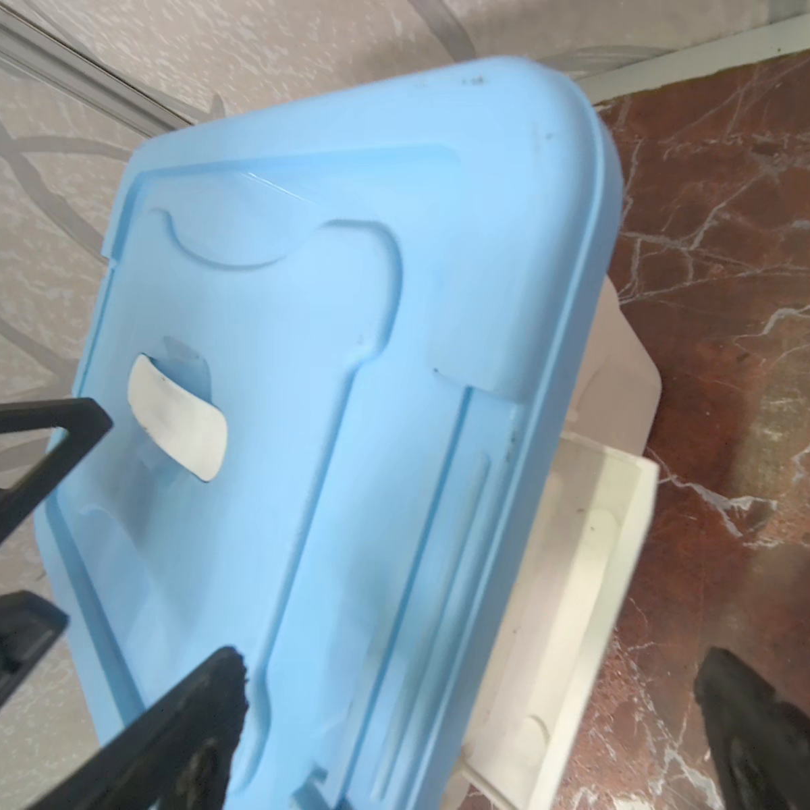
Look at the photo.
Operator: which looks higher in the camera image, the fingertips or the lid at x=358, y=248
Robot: the lid at x=358, y=248
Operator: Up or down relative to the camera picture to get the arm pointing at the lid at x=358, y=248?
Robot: up
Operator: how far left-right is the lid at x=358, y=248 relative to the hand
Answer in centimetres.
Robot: left: 2.8
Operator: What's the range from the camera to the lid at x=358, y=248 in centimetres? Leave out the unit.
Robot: 12.7
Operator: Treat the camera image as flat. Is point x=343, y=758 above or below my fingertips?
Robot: below
